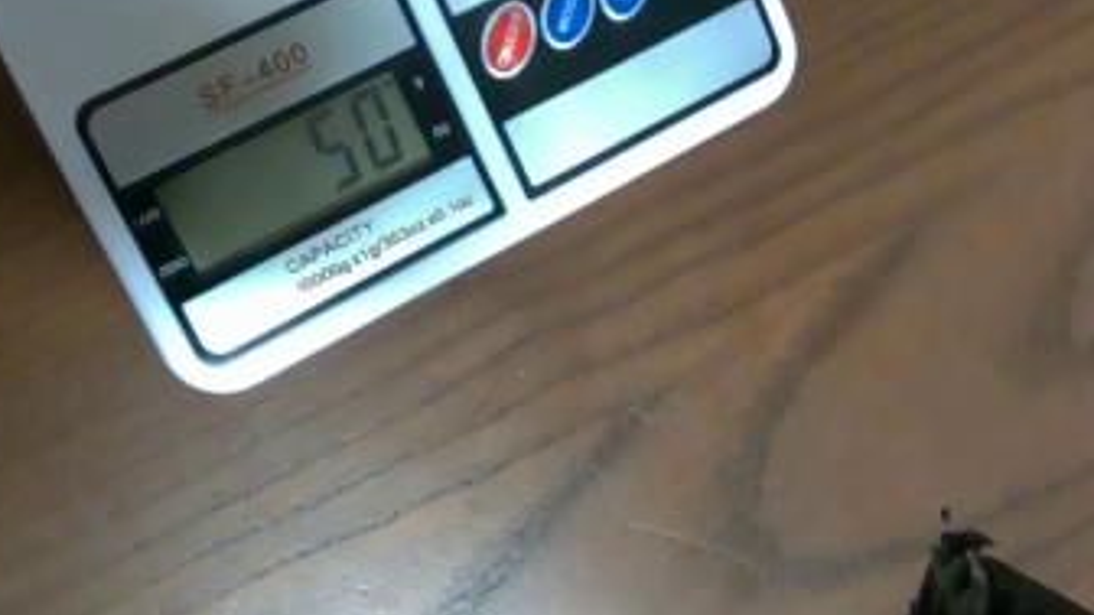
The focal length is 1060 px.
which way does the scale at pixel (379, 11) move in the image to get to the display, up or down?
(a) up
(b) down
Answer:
b
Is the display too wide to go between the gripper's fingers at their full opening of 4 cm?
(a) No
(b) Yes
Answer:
a
